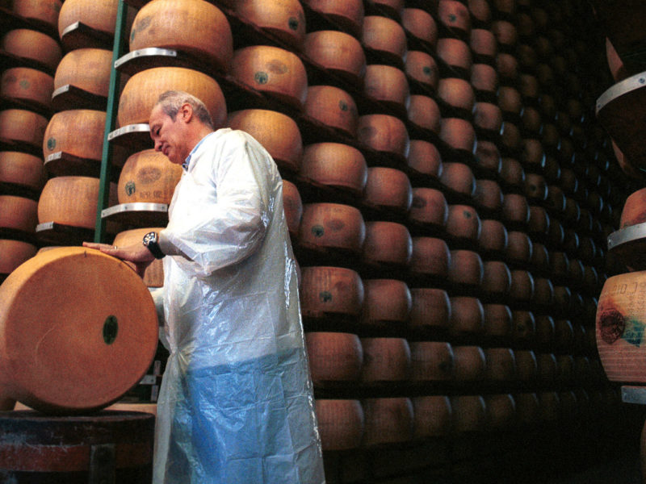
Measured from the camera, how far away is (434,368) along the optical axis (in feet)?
10.6

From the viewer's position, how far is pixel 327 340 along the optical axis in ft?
8.53

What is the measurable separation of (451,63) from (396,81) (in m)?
0.96

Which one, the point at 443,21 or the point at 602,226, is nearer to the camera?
the point at 443,21

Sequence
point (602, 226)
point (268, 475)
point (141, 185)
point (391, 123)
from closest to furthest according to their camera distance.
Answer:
point (268, 475)
point (141, 185)
point (391, 123)
point (602, 226)

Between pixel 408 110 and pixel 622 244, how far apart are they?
229 centimetres

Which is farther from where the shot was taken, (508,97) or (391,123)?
(508,97)

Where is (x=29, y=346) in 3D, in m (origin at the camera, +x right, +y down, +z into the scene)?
(-0.51, 0.18, 1.05)

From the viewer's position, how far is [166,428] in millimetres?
1315

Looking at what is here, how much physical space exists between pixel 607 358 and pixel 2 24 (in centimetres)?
311

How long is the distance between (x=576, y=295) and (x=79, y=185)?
166 inches

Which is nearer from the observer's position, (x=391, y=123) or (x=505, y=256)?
(x=391, y=123)

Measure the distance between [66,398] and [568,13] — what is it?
6293 mm

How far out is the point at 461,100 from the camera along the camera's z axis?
4.02 meters

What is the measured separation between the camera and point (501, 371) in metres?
3.84

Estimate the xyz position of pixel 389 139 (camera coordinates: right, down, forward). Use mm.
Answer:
(361, -558, 3248)

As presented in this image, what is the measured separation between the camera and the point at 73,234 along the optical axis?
2.57m

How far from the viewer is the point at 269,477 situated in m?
1.23

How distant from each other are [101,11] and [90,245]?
5.68ft

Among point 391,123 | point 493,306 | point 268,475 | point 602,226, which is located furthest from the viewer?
point 602,226

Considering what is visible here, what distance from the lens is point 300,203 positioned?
261cm

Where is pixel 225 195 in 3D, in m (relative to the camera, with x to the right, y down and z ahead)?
(-0.21, -0.10, 1.30)

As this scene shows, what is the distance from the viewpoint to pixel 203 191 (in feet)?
4.60
